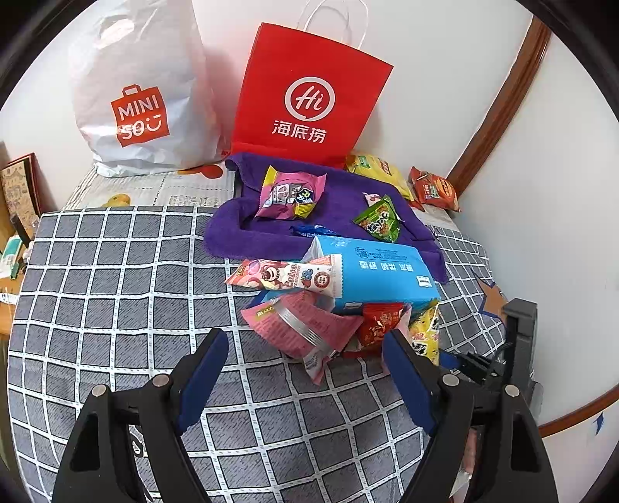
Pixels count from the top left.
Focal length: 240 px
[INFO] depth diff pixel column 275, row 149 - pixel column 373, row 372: 15.2 centimeters.
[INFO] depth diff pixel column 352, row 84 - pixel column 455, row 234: -20.4 centimeters.
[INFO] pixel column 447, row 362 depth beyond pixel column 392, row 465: 6.3 centimeters.
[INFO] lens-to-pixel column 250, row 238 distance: 25.0 centimeters.
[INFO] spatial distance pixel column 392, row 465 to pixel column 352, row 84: 52.3 centimeters.
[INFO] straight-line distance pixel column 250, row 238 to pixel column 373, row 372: 19.8 centimeters.
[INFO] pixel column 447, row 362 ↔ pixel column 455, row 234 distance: 39.6 centimeters.
